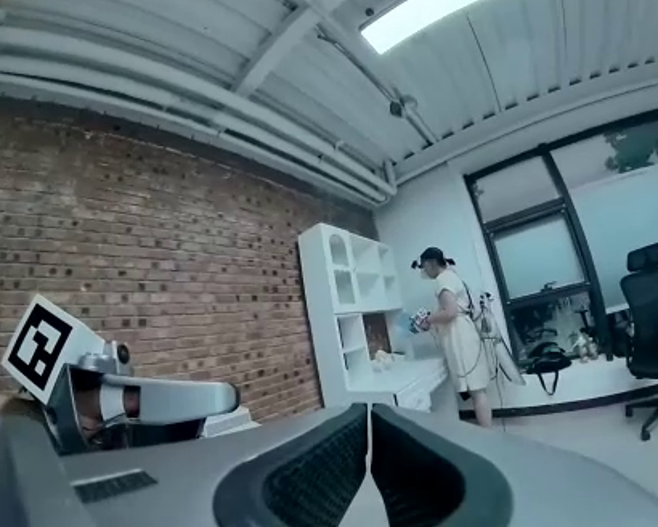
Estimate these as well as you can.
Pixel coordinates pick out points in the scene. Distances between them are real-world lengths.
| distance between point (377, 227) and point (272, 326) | 192.4 centimetres |
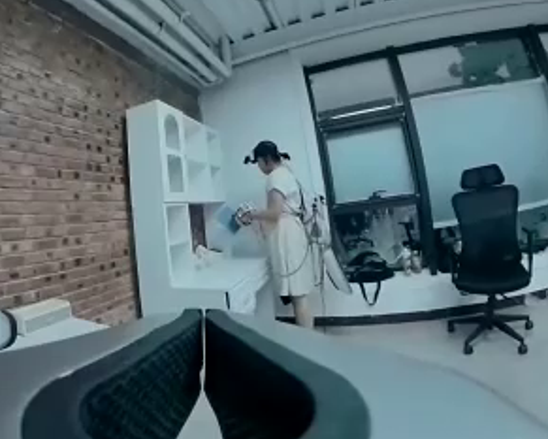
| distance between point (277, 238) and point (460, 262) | 148.3 centimetres |
